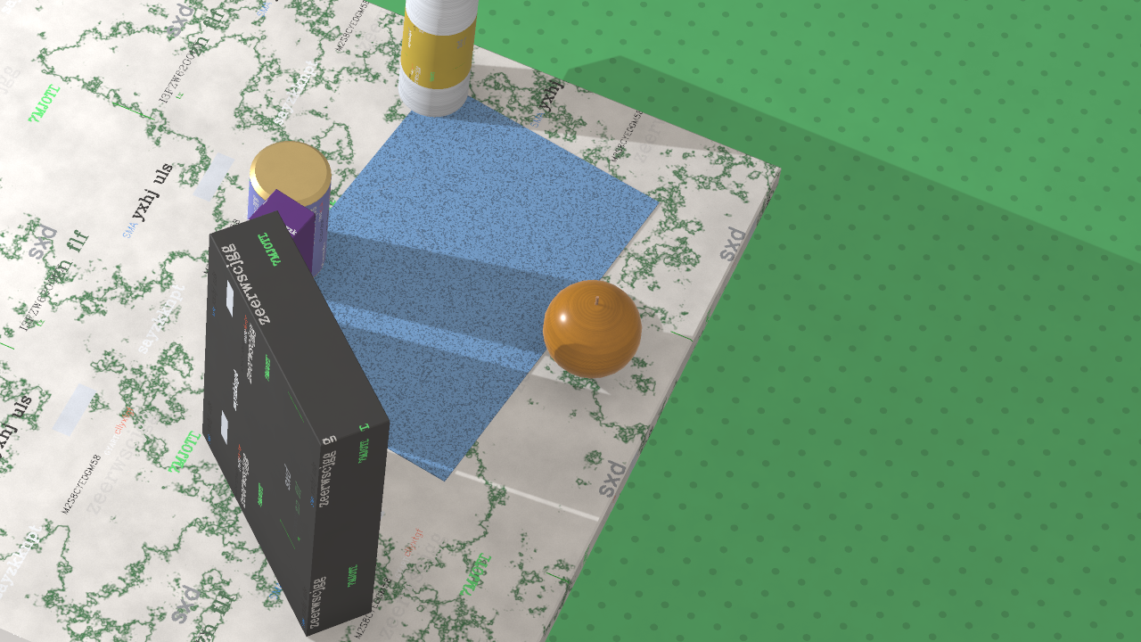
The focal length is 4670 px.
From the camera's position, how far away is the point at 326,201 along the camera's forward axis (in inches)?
148.80

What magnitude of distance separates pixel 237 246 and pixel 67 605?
34.7 centimetres

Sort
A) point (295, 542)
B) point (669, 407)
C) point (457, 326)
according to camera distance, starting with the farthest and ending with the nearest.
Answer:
1. point (669, 407)
2. point (457, 326)
3. point (295, 542)

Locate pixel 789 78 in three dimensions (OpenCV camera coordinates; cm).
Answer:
(24.1, -26.7, 513.7)

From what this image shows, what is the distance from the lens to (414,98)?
3945 mm

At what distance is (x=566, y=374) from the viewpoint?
382.9 centimetres

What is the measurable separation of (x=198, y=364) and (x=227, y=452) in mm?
121

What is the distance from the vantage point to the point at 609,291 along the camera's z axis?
149.22 inches

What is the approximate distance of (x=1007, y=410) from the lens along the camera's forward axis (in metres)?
4.921

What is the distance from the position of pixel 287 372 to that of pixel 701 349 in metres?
1.505

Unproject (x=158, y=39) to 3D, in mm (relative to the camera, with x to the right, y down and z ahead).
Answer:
(-351, -240, 3980)

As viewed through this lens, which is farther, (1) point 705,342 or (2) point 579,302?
(1) point 705,342

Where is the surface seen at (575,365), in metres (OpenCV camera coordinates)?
(0.004, 0.036, 3.785)

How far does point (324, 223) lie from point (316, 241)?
1.7cm

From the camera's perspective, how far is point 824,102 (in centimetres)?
512.2

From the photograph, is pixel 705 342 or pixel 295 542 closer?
pixel 295 542

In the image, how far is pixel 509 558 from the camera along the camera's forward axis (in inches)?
146.78

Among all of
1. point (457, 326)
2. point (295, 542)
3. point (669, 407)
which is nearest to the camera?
point (295, 542)

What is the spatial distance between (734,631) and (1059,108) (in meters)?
0.775

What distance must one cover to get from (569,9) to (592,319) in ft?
4.704

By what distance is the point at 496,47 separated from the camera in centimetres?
512.6

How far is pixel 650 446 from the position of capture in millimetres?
4859
